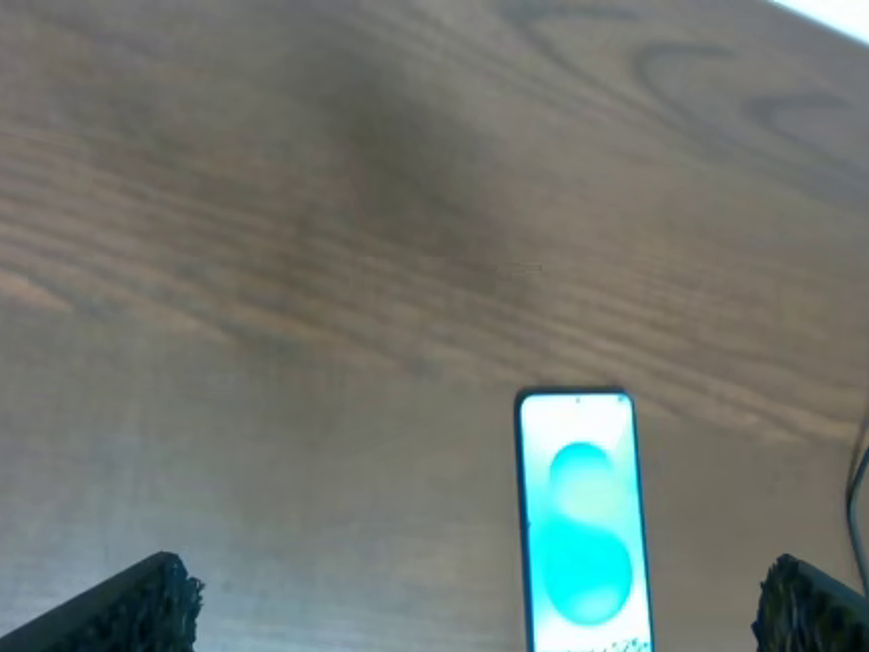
(1) To grab the phone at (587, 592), do I steer left or right?
Solution: Right
(2) What is the distance between the camera and the phone?
Solution: About 36.2 centimeters
(3) How big a vertical shift, in the end effector's frame, aims the gripper at the phone?
Solution: 20.2 centimeters down
